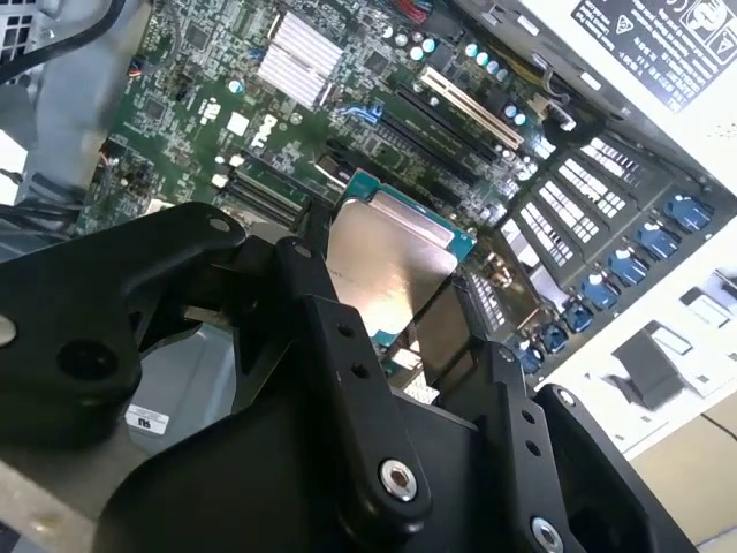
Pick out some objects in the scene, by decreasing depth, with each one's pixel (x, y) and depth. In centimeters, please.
green motherboard: [447, 122], 32.5 cm
silver heatsink: [298, 61], 29.9 cm

